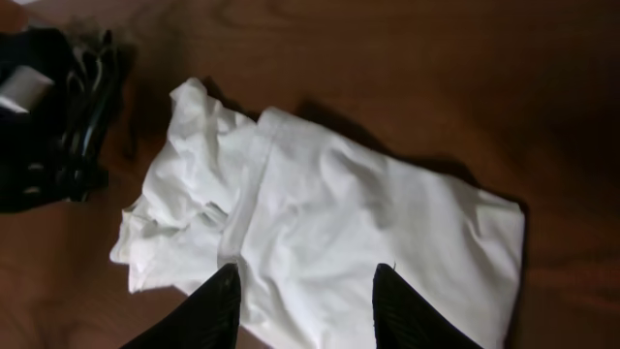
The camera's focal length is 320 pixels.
The z-distance from the camera to the spot at pixel 130,137 is 44.2 centimetres.
Along the camera's viewing axis, the spot at pixel 264,29 is 36.1 centimetres out.
Of the spot at pixel 131,178 and the spot at pixel 297,110, the one nearer the lens is the spot at pixel 297,110.
Between the spot at pixel 136,193 and the spot at pixel 313,66, the more distant from the lens is the spot at pixel 136,193.
The spot at pixel 537,62 appears at a camera distance of 22.7 centimetres.
Taking depth into account, the spot at pixel 297,110 and the spot at pixel 537,62 are 19.9 centimetres apart.
